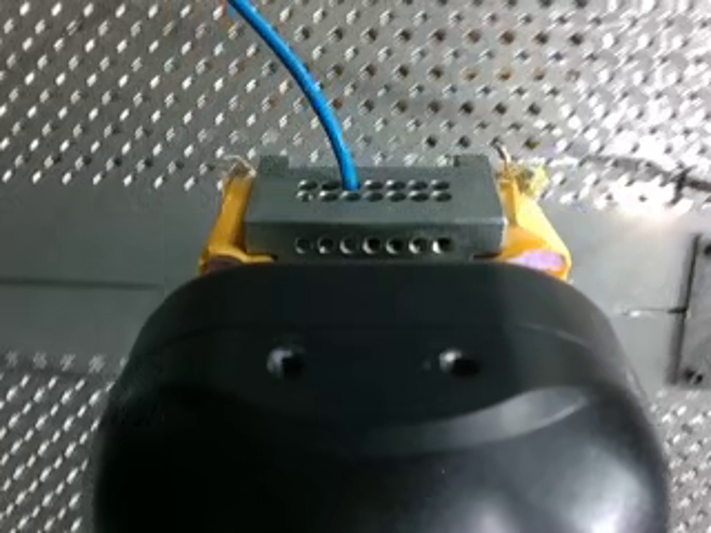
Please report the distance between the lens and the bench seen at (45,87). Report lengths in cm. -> 41.6
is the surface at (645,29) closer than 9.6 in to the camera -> No.
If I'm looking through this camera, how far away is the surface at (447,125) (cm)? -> 41.3
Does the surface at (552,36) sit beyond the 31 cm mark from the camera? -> Yes.
